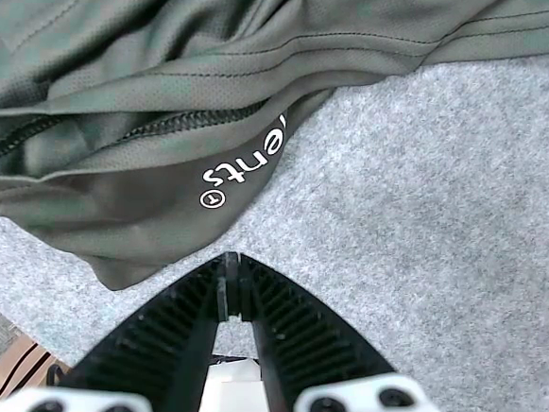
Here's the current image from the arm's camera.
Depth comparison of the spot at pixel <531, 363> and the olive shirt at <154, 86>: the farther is the spot at pixel <531, 363>.
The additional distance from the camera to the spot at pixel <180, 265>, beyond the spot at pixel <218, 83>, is 102 mm.
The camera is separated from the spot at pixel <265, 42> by 141 mm.
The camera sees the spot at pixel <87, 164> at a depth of 135 mm.
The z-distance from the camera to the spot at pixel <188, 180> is 189 mm.
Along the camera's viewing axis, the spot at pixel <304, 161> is 224 mm out.
